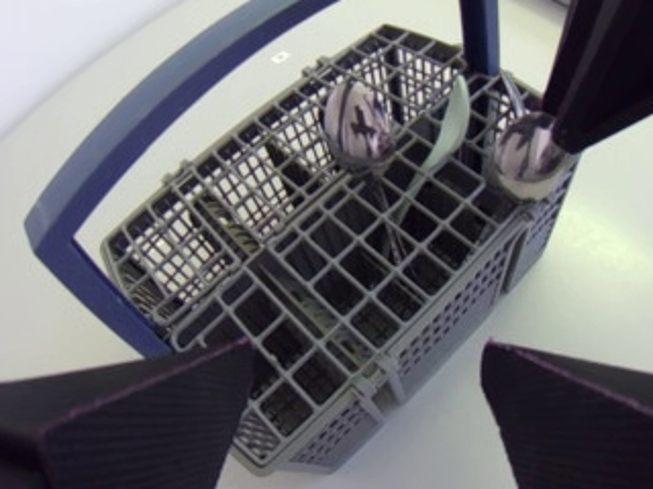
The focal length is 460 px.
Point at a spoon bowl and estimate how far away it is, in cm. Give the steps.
Position in the image: (356, 119)
Opposite edges: (341, 83), (375, 168)
Span in the image = √((375 - 341)² + (168 - 83)²) = 92 px
Physical span ≈ 4.0 cm
Depth = focal length · physical span / span in the image = 460 · 4.0 / 92 = 20.0 cm
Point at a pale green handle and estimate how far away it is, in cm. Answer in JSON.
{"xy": [451, 109], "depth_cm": 18.5}
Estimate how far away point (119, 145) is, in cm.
10.9
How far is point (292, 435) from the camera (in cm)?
15.7
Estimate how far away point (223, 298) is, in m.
0.187
